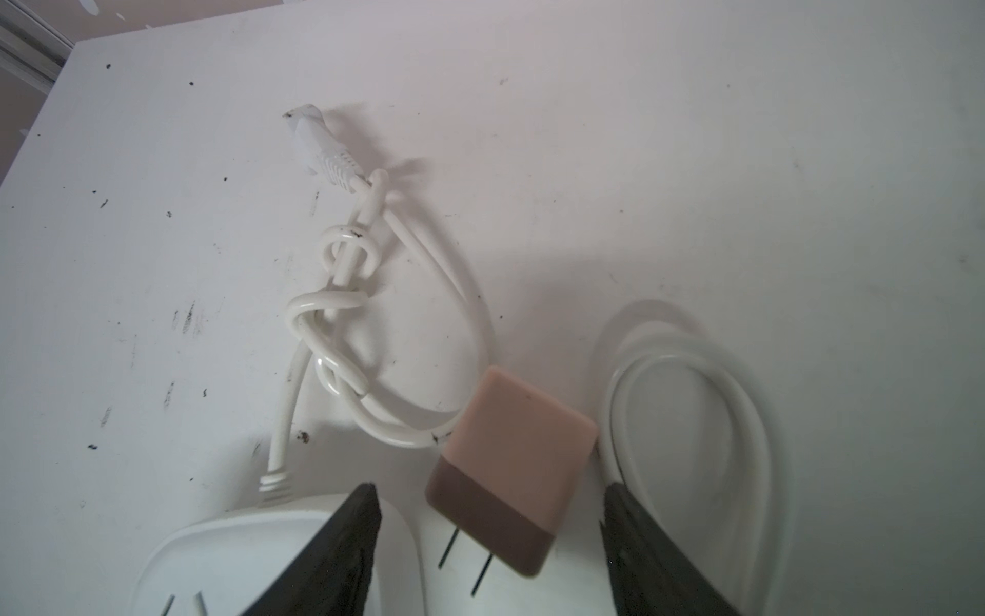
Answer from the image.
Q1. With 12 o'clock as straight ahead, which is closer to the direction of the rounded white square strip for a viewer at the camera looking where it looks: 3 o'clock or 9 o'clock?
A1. 9 o'clock

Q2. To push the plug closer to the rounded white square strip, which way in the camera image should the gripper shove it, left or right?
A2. left

